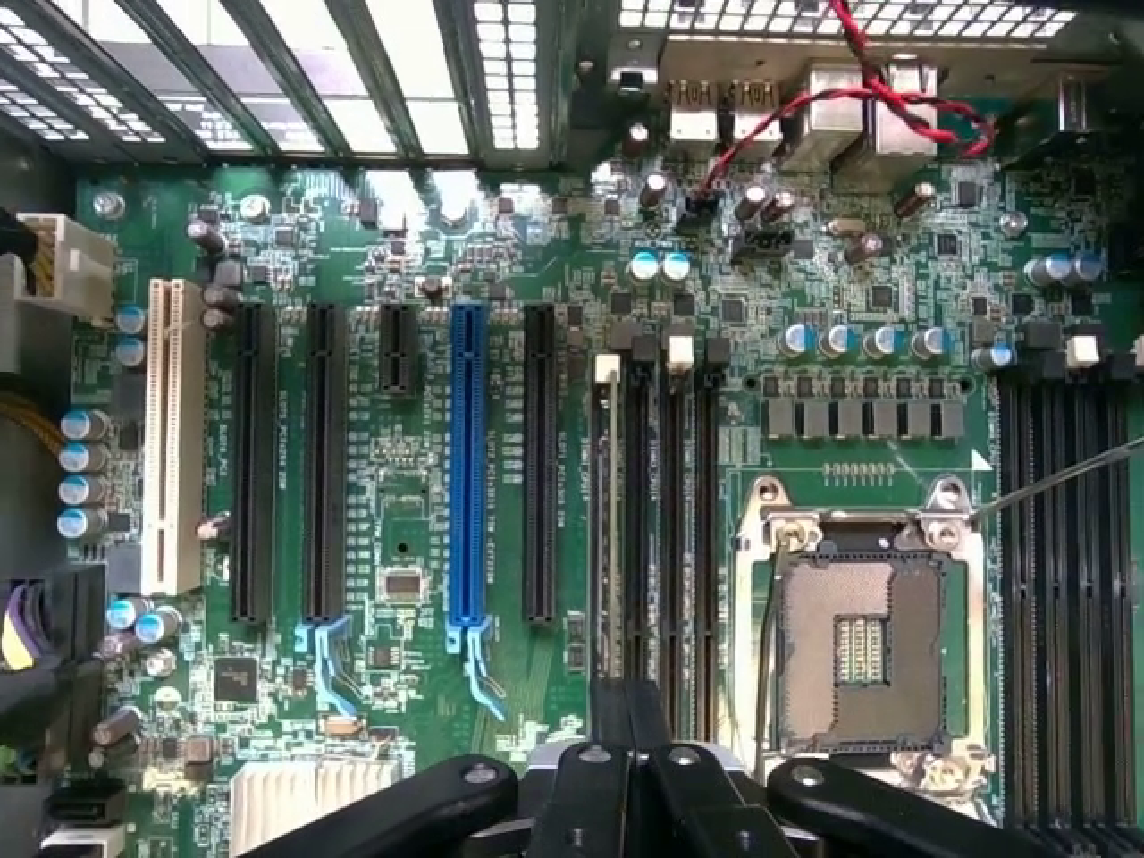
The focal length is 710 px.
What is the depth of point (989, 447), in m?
0.213
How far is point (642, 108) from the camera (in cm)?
20.3
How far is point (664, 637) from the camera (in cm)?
20.4
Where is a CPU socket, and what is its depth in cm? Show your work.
Pixel: (869, 653)
Edges: (860, 555), (860, 751)
Size in pixels = 751 - 555 = 196 px
Physical size ~ 5.8 cm
Depth = focal length * physical size / size in pixels = 710 * 5.8 / 196 = 21.0 cm
